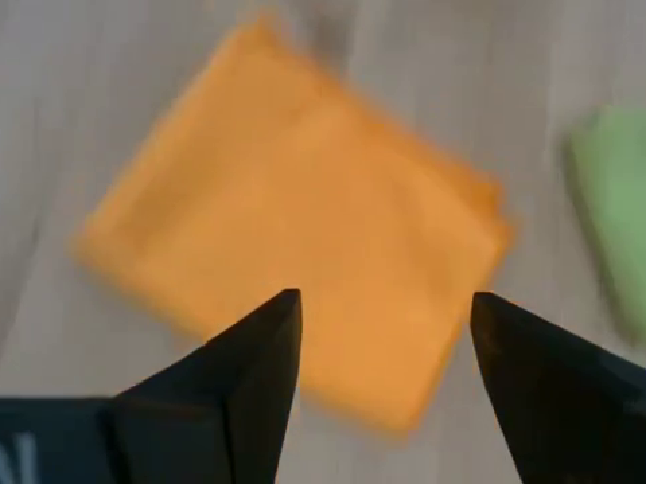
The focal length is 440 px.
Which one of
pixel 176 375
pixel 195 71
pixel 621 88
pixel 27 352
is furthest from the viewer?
pixel 621 88

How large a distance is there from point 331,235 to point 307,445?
0.12 meters

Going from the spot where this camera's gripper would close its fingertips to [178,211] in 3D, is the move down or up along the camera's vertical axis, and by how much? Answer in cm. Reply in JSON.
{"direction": "up", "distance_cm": 3.5}

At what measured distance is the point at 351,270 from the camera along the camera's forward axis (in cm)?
25.6

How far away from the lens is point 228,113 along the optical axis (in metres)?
0.25

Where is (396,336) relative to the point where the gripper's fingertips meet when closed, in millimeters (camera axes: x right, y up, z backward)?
(28, -37, -145)

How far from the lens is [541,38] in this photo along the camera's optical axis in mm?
307

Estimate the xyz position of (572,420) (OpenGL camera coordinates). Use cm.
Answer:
(3.7, -2.7, -6.3)

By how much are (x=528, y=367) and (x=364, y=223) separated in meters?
0.19

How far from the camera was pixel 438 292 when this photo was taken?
0.26 metres

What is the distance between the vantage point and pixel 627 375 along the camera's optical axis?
64 mm

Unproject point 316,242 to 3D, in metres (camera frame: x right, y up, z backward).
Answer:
(-0.003, 0.000, -0.254)

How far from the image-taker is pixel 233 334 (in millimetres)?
82

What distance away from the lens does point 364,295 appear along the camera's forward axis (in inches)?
10.03

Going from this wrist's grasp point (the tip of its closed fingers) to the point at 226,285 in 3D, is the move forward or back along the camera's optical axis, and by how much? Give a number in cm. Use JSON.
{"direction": "forward", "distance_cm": 13.1}

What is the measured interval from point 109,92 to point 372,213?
0.534ft

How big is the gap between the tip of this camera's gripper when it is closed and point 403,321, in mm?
154

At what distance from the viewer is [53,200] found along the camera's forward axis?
0.23m

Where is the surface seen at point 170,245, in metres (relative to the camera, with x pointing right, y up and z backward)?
(-0.082, -0.002, -0.238)

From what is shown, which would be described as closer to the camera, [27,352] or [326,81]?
[27,352]

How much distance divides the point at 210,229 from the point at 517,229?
0.19 meters

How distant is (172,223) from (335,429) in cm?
14.4

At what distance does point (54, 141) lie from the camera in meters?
0.24

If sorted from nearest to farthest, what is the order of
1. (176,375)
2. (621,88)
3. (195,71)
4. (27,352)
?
(176,375) < (27,352) < (195,71) < (621,88)

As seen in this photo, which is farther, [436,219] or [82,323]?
[436,219]

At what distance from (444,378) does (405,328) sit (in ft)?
0.13

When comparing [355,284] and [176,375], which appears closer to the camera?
[176,375]
